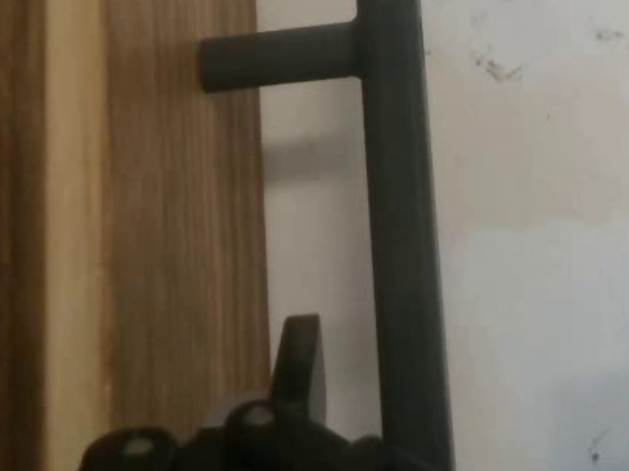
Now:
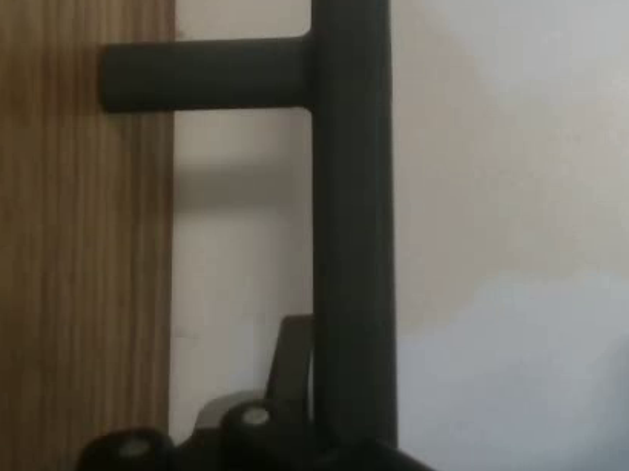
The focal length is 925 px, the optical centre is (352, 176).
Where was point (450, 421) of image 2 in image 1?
out of view
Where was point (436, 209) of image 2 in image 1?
out of view
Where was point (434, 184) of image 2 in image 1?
out of view
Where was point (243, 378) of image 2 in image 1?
out of view
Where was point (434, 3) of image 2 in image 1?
out of view
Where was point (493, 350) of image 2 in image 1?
out of view
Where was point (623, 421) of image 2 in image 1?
out of view
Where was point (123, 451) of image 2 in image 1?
on the gripper
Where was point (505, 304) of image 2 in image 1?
out of view
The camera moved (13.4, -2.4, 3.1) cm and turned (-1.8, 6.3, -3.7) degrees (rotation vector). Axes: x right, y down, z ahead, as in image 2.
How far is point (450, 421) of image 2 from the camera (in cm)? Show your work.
In image 1: out of view, so can't triangulate
Depth by eye ≈ 22.7 cm
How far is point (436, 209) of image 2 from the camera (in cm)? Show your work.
In image 1: out of view, so can't triangulate
Depth by eye ≈ 23.5 cm
